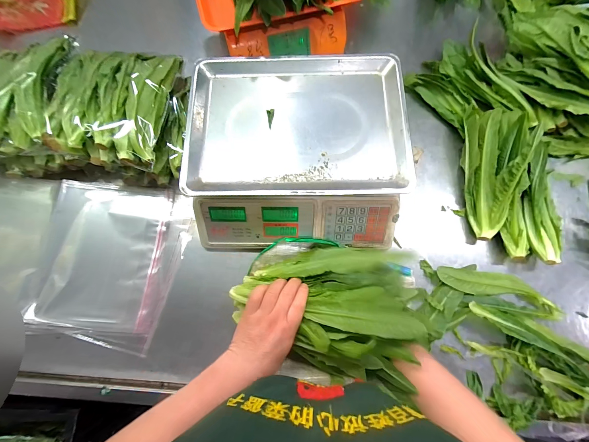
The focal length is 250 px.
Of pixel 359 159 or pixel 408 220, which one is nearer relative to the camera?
pixel 359 159

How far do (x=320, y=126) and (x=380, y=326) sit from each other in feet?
1.000

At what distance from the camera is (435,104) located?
512 millimetres

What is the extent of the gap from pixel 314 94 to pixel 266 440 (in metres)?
0.444

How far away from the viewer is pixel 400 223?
470mm

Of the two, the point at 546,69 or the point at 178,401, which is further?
the point at 546,69

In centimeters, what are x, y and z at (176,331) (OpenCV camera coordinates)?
(-19.8, 18.6, 42.5)

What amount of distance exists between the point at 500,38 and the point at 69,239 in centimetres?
98.7

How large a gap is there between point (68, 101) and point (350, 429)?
576 mm

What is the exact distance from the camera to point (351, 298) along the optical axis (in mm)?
347

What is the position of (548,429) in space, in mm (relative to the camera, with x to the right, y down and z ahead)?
(372, 305, 372)

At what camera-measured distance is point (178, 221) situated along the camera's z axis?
0.478 m

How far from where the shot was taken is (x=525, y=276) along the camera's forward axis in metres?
0.455

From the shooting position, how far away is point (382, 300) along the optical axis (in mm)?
328

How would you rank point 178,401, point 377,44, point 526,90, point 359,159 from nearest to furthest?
point 178,401 < point 359,159 < point 526,90 < point 377,44

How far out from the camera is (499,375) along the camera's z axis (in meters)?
0.408

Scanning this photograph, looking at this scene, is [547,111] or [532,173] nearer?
[532,173]

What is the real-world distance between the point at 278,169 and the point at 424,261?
0.984 feet

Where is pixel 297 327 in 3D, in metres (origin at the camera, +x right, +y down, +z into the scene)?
(0.005, 0.144, 0.344)

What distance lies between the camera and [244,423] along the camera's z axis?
8.34 inches

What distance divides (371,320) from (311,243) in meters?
0.157

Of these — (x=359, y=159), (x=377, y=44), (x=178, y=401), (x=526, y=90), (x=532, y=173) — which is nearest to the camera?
(x=178, y=401)

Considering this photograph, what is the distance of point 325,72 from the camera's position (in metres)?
0.426
